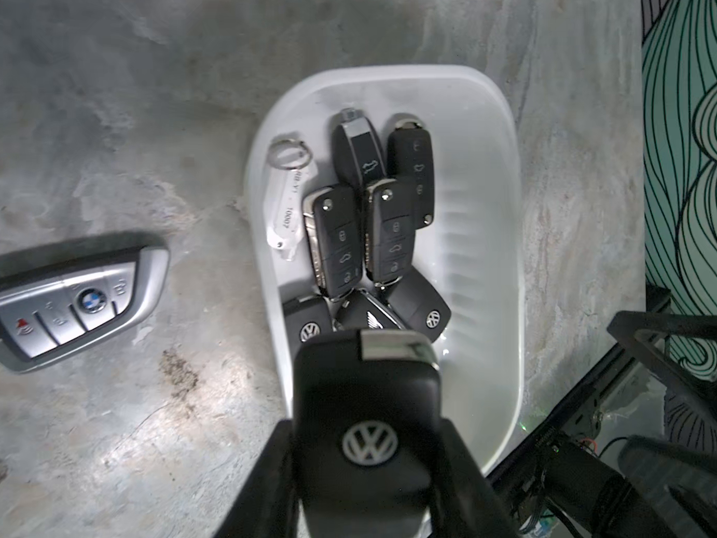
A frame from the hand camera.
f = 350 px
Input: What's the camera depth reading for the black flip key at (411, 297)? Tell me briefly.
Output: I'd estimate 25.0 cm.
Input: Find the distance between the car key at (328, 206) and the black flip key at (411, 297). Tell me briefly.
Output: It's about 9.4 cm.
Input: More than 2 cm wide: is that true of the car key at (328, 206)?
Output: Yes
